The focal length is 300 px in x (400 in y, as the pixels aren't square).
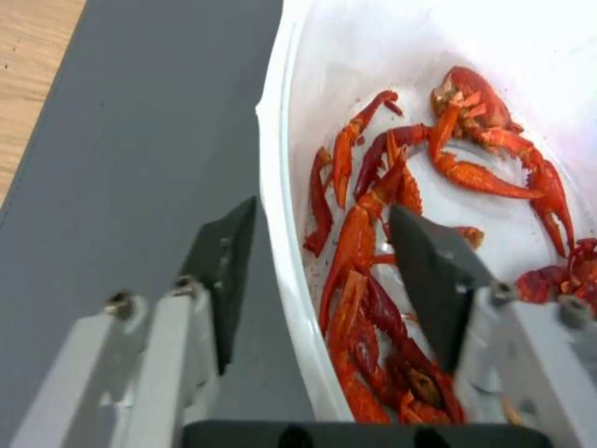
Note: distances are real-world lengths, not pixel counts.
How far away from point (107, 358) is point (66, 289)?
0.117 meters

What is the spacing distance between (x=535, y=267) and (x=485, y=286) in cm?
12.5

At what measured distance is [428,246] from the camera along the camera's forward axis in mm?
96

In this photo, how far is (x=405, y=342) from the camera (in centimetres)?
14.3

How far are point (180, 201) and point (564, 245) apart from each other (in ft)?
0.734

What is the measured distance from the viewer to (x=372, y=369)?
0.464 ft

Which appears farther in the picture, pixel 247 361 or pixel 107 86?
pixel 107 86

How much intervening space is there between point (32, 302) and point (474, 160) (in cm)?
25.3

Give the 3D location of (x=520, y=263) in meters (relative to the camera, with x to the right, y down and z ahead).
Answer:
(0.129, 0.017, 0.173)

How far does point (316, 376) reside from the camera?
7.6 cm

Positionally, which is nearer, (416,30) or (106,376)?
(106,376)

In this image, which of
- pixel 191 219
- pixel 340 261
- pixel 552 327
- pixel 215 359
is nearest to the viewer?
pixel 552 327

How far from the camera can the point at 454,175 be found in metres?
0.174

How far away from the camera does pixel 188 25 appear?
21.1cm

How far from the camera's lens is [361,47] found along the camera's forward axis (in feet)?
0.520

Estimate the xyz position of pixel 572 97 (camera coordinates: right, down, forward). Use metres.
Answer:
(0.151, -0.053, 0.165)

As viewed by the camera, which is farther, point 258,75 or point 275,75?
point 258,75

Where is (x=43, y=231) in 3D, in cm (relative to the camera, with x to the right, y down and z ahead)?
(-13.9, 0.2, 16.3)

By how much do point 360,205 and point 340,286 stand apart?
34mm

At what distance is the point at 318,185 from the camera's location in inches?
6.70

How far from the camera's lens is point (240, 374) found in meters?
0.157

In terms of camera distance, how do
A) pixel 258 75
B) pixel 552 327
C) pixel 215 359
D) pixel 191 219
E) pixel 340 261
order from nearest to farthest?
pixel 552 327 < pixel 215 359 < pixel 340 261 < pixel 191 219 < pixel 258 75

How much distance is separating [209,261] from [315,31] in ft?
0.267
